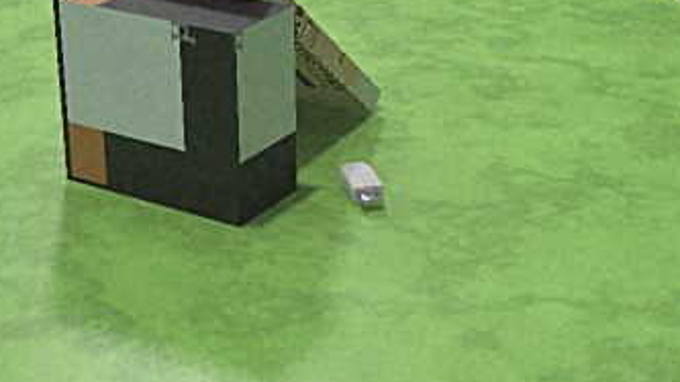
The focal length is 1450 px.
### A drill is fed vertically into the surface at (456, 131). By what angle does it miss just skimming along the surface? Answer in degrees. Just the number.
90

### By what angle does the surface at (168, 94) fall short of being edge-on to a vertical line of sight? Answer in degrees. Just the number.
0

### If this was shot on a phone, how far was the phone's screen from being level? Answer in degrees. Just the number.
65

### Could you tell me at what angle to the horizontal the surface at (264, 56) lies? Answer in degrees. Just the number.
90

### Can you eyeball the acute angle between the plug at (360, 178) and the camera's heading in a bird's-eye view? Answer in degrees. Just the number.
14

